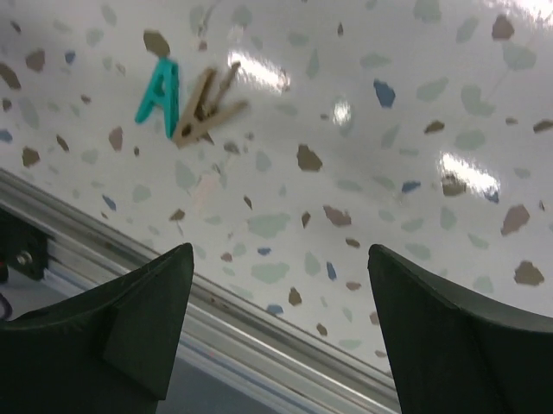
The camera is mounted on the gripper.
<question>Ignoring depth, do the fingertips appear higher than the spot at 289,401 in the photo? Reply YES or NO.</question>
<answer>YES.</answer>
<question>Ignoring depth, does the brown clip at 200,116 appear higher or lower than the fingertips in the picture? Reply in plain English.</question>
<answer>The brown clip at 200,116 is higher in the picture.</answer>
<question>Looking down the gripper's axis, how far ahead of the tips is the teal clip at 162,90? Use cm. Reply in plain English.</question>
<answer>Moving straight along its axis, the tool tip reaches the level of the teal clip at 162,90 after 11.5 centimeters.</answer>
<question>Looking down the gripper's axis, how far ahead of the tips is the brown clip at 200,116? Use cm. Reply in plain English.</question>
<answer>Moving straight along its axis, the tool tip reaches the level of the brown clip at 200,116 after 10.2 centimeters.</answer>
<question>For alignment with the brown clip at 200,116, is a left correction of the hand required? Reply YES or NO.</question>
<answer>YES</answer>
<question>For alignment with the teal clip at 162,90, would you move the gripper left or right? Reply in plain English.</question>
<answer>Horizontally, the teal clip at 162,90 is offset from the gripper to the left.</answer>
